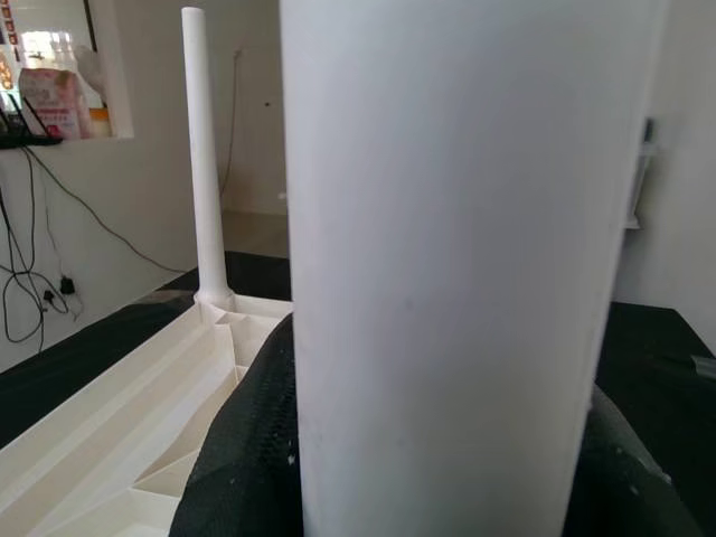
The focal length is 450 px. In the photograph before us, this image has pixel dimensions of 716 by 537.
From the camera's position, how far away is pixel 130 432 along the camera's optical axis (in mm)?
469

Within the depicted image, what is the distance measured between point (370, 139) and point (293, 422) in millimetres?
41

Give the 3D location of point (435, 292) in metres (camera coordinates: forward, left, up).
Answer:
(0.055, -0.009, -0.004)

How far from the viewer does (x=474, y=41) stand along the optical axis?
0.05 m

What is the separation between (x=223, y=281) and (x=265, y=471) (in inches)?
25.54

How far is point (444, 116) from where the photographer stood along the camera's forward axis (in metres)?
0.05

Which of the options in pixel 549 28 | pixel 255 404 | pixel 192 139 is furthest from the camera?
pixel 192 139

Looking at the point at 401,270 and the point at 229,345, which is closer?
the point at 401,270

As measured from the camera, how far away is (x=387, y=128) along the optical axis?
0.05 meters

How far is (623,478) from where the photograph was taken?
65 mm

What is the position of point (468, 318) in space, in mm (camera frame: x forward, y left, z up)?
(55, -13, -7)

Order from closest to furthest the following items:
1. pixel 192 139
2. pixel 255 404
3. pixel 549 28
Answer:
pixel 549 28
pixel 255 404
pixel 192 139

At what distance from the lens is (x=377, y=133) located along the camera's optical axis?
0.05 metres

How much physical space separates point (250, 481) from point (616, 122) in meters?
0.06

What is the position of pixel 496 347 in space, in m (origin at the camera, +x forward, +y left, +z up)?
(0.056, -0.017, -0.011)

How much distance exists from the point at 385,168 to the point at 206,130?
0.61 m

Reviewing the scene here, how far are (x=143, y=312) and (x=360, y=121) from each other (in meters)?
0.85

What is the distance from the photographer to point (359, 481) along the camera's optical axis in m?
0.06

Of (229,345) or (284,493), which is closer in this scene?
(284,493)

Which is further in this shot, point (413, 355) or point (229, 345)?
point (229, 345)

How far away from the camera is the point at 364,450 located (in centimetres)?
5.8

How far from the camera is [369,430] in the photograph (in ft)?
0.19
